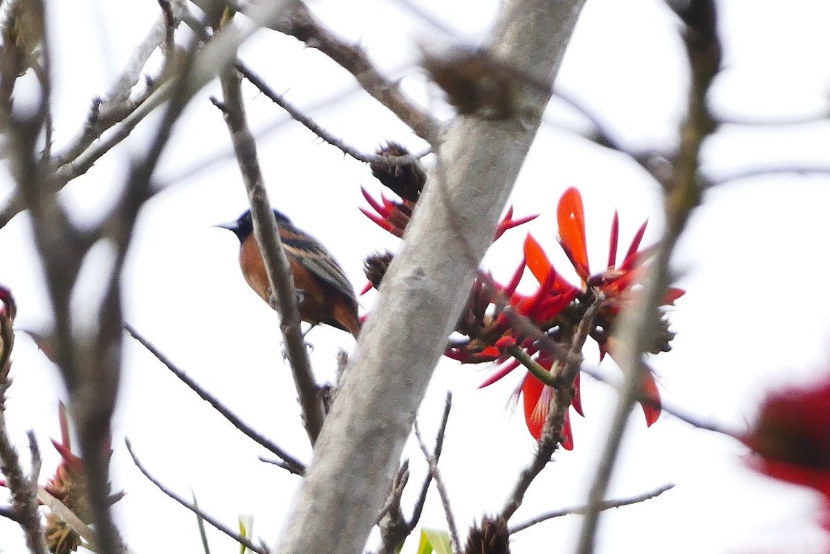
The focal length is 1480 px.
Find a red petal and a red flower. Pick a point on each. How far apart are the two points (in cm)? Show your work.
Red petal: at (573, 229), depth ≈ 92.1 cm
Red flower: at (564, 295), depth ≈ 87.3 cm
Gap across the image ≈ 4.2 cm
Depth gap = 92.1 − 87.3 = 4.8 cm
Straight-line distance = √(gap across the image² + depth gap²) = √(4.2² + 4.8²) = 6.4 cm
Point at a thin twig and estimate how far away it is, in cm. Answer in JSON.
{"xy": [272, 253], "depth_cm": 87.9}
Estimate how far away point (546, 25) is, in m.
0.804
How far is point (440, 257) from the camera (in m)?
0.777
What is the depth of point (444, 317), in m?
0.773
